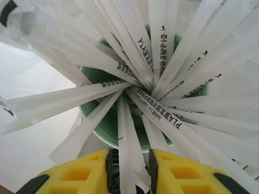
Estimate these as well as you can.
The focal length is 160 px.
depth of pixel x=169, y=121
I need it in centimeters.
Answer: about 12.2 centimetres
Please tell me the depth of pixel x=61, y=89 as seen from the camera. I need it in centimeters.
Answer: about 22.9 centimetres
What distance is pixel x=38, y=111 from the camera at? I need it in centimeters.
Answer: about 8.4 centimetres
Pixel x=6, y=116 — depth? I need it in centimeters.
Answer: about 23.4 centimetres
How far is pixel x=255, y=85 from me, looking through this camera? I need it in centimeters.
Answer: about 26.5 centimetres
